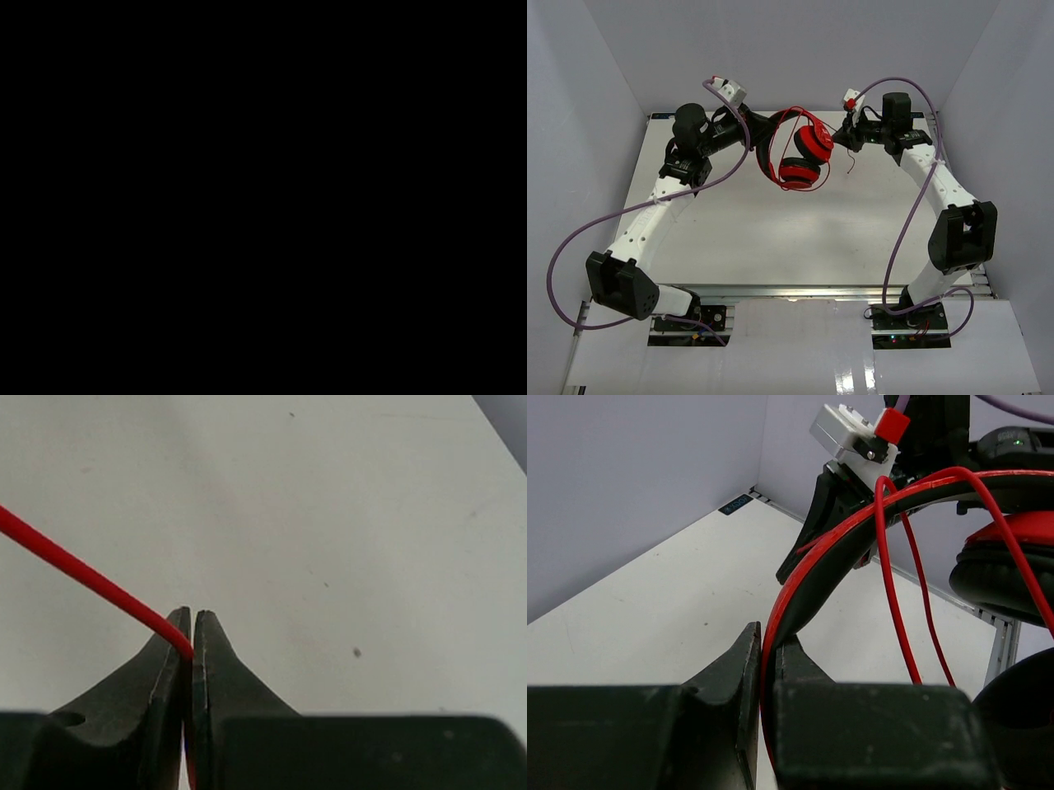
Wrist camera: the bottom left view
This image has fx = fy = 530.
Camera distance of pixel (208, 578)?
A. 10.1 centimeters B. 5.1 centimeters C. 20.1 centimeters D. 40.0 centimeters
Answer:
D
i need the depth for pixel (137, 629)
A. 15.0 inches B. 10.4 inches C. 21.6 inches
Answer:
A
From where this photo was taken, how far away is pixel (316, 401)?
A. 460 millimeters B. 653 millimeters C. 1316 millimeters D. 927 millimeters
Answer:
A
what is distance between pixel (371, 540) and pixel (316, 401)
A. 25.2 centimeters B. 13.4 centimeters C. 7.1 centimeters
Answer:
B
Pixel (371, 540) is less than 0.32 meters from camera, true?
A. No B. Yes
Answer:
A
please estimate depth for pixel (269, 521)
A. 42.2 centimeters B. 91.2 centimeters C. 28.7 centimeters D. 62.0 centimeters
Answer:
A
